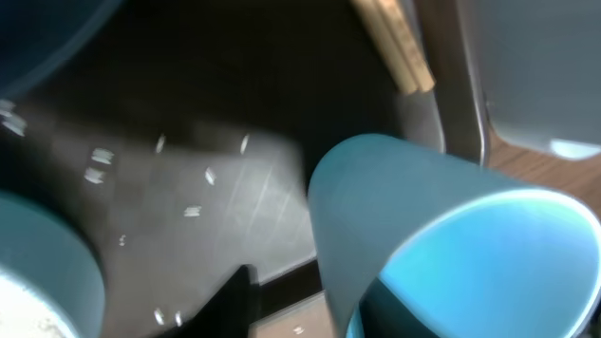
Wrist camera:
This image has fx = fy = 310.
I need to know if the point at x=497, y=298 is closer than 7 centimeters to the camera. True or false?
false
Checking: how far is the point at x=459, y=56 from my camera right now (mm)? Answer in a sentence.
In this image, the depth of the point at x=459, y=56 is roughly 131 millimeters.
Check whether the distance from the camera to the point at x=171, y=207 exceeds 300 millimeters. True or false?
false
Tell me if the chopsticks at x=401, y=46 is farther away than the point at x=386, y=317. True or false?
true
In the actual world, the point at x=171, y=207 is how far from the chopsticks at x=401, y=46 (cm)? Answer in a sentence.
The chopsticks at x=401, y=46 lies at a distance from the point at x=171, y=207 of about 12.3 centimeters.
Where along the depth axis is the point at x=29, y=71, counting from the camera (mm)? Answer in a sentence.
Along the camera's viewing axis, the point at x=29, y=71 is 112 millimeters out.
